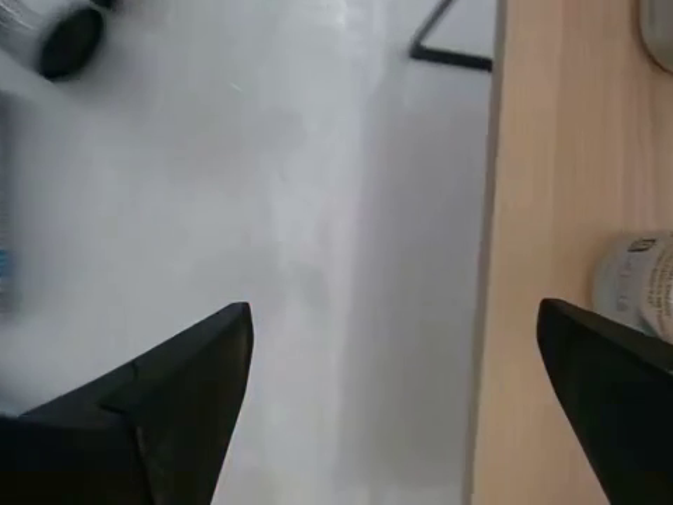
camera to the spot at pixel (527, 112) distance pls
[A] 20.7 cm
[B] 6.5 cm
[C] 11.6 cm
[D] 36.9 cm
[A]
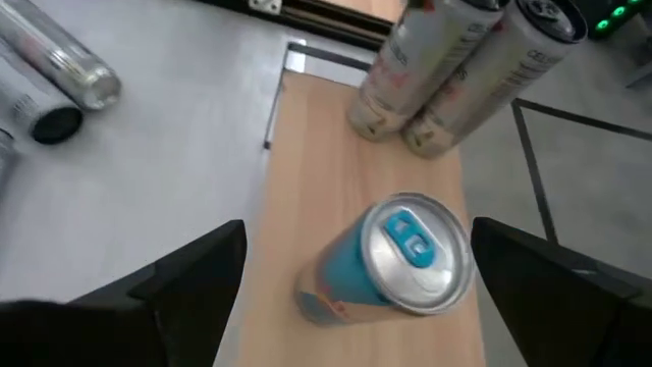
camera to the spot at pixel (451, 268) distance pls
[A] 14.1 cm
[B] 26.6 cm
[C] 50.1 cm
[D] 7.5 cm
[A]
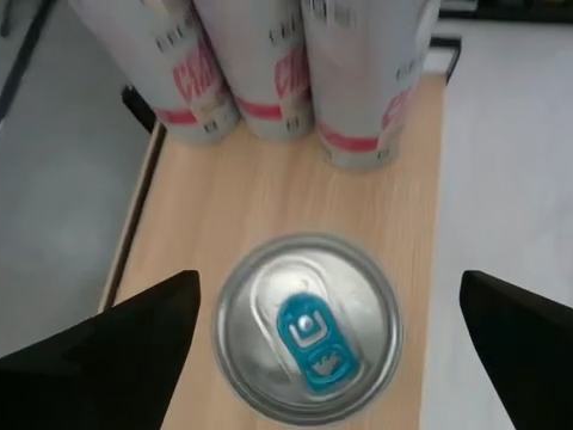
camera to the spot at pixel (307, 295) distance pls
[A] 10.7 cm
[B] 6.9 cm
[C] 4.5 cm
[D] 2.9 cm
[A]
